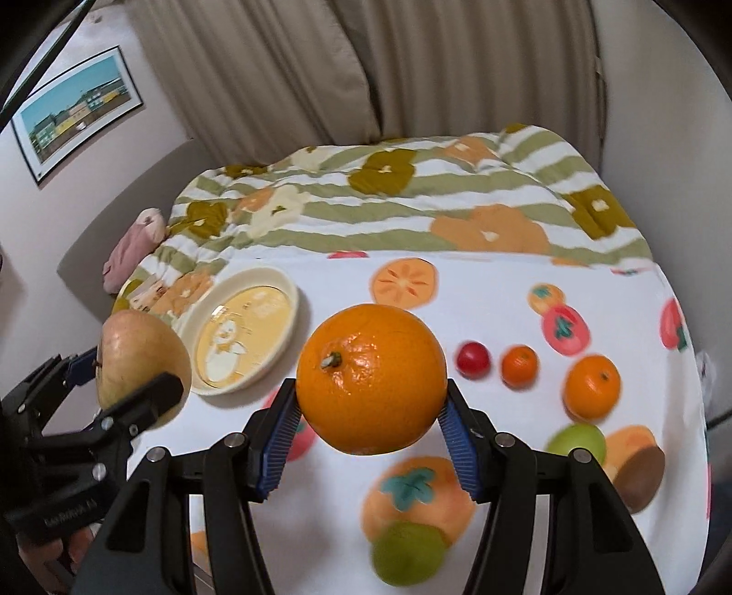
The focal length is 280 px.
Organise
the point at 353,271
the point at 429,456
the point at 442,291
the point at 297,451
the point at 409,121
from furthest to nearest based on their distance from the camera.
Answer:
the point at 409,121 > the point at 353,271 > the point at 442,291 > the point at 297,451 > the point at 429,456

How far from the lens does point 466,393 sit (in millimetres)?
233

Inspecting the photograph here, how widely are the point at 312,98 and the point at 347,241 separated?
838 mm

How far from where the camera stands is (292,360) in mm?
304

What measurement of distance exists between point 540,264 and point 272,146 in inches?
59.52

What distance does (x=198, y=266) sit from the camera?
0.889 m

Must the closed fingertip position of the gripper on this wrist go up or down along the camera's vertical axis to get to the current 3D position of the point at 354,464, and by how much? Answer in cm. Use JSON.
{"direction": "down", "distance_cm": 9.5}

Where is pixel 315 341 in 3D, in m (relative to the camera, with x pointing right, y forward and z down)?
(-0.019, 0.102, 0.011)

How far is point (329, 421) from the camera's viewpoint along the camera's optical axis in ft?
0.293

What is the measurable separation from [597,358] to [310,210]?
2.730ft

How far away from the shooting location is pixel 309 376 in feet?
0.314

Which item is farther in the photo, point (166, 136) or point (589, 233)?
point (166, 136)

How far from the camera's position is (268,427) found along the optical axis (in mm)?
81

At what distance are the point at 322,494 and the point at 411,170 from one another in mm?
840

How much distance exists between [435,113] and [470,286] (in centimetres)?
108.9

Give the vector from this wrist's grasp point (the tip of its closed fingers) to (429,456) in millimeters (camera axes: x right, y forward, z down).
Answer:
(52, 79, 82)

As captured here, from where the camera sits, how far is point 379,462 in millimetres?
216

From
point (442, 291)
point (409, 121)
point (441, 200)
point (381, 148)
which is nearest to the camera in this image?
point (442, 291)

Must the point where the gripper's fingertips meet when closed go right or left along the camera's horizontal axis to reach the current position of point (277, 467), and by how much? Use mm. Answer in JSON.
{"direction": "left", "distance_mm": 29}

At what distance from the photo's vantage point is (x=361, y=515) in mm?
188

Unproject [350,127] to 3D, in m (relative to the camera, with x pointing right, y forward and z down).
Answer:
(-0.070, 1.027, -0.806)

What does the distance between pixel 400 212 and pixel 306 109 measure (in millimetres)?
852

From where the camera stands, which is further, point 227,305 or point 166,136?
point 166,136

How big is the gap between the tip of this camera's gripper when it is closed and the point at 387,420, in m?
0.044

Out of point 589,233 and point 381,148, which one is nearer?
point 589,233

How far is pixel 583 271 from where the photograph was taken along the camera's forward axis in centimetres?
26.9

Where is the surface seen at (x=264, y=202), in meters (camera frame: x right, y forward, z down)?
(-0.395, 0.976, -0.429)
